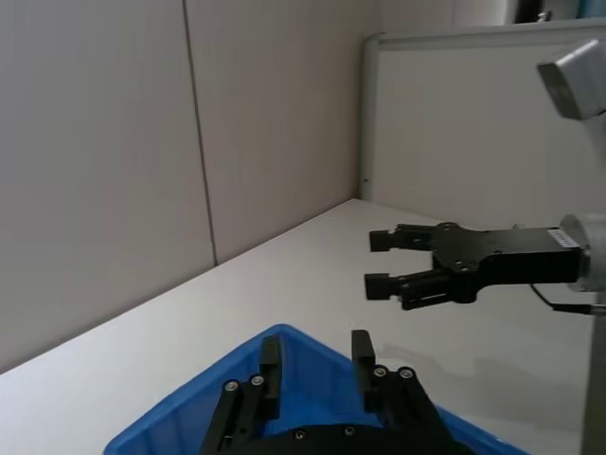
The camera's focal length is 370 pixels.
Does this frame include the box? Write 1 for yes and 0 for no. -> 1
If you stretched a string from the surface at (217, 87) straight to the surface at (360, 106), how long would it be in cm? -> 38.5
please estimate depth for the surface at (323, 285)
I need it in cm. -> 55.8
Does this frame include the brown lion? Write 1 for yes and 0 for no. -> 0
